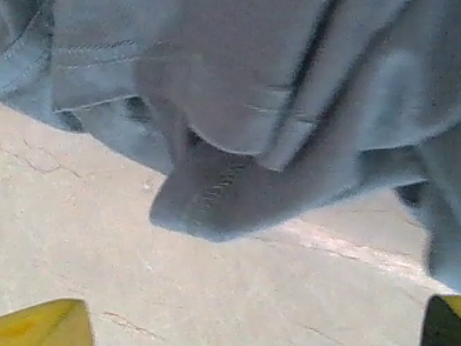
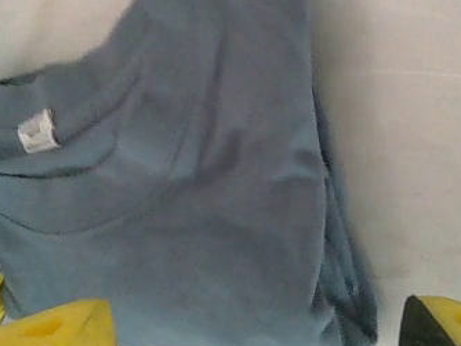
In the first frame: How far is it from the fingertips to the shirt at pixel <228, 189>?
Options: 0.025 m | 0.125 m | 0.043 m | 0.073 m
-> 0.073 m
